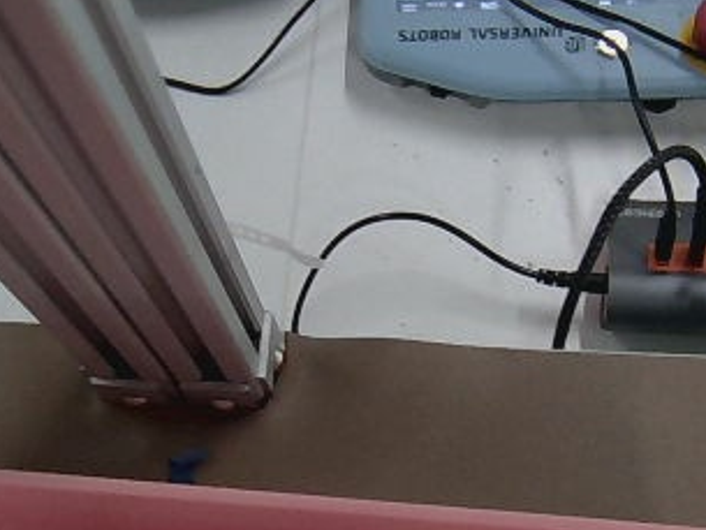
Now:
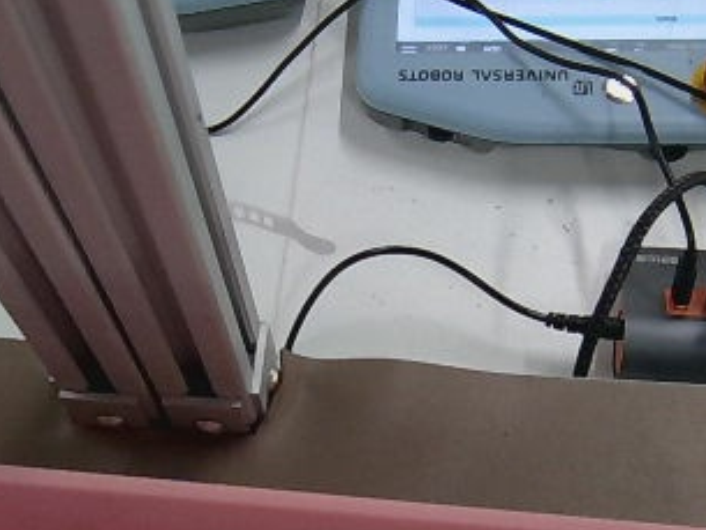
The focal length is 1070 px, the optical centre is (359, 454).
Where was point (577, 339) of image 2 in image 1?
[564, 293]
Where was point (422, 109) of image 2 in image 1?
[422, 69]
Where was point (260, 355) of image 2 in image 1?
[264, 342]
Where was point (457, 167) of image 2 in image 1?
[457, 122]
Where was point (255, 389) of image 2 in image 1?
[261, 373]
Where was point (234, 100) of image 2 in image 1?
[244, 60]
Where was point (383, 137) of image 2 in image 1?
[386, 94]
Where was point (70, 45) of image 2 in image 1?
[79, 148]
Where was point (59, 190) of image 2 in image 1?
[78, 242]
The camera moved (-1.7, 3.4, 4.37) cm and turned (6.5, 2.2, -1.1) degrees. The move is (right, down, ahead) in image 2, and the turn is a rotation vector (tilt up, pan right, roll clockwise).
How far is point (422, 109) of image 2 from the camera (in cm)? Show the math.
Match in image 1: (422, 69)
Lens distortion: small
With the camera's turn undone = (422, 69) rotated by (-6.5, -2.2, 1.1) degrees = (385, 203)
Shift in y = 203 - 109 = 94 px
Pixels from centre = 203 - 454 = -251 px
Depth = (focal length · move down - pixels from centre · move ahead) / shift = (1070 · 3.4 - (-251) · 4.37) / 94 = (3638 - (-1096.87)) / 94 = 4734.87 / 94 = 50.4 cm
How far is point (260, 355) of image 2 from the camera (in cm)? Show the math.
Match in image 1: (264, 342)
Lens distortion: small
With the camera's turn undone = (264, 342) rotated by (-6.5, -2.2, 1.1) degrees = (224, 461)
Shift in y = 461 - 355 = 106 px
Pixels from centre = 461 - 454 = 7 px
Depth = (focal length · move down - pixels from centre · move ahead) / shift = (1070 · 3.4 - 7 · 4.37) / 106 = (3638 - 30.59) / 106 = 3607.41 / 106 = 34.0 cm
